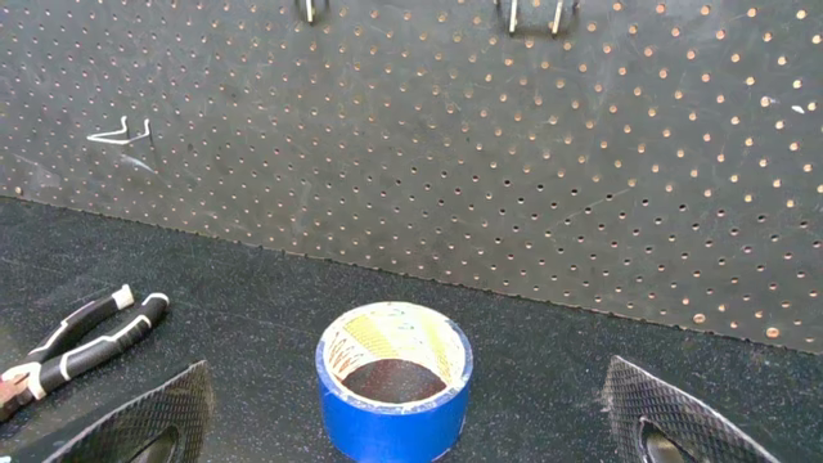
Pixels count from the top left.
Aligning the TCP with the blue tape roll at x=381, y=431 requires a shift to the left.
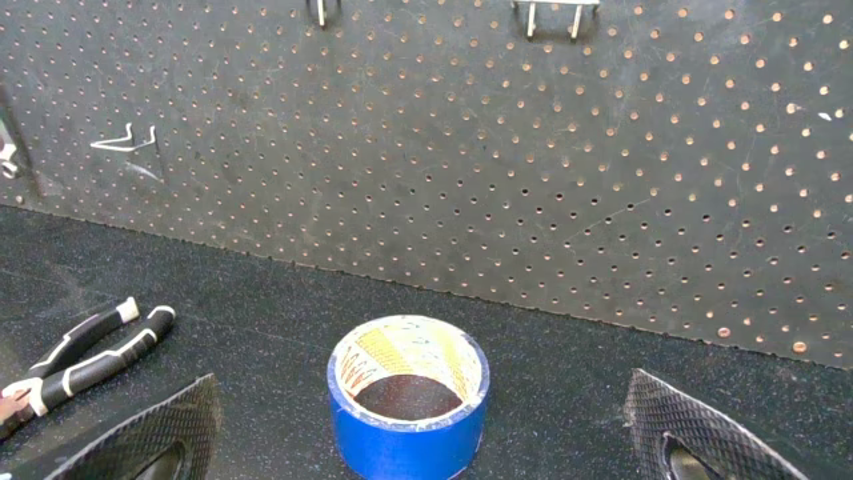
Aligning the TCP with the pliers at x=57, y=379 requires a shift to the left.
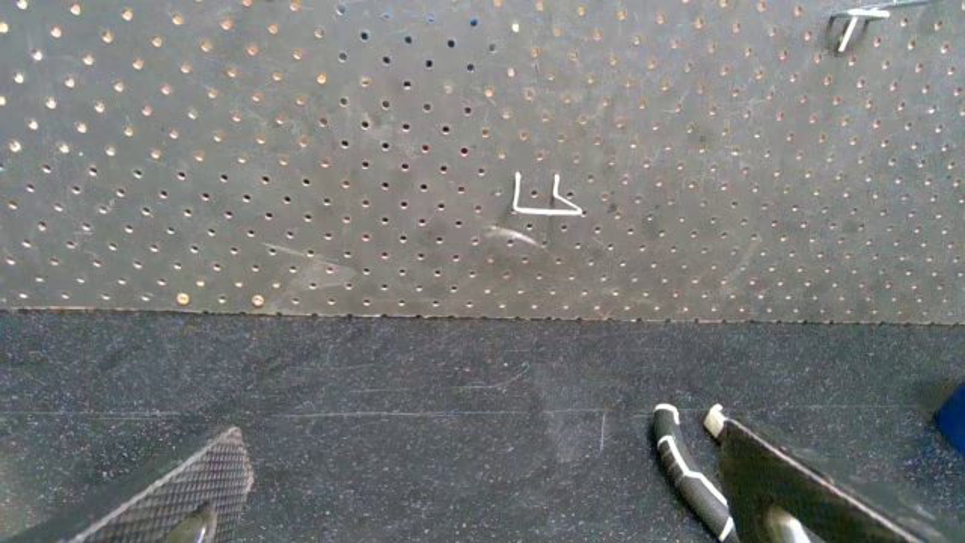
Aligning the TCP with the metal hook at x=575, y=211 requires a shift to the right.
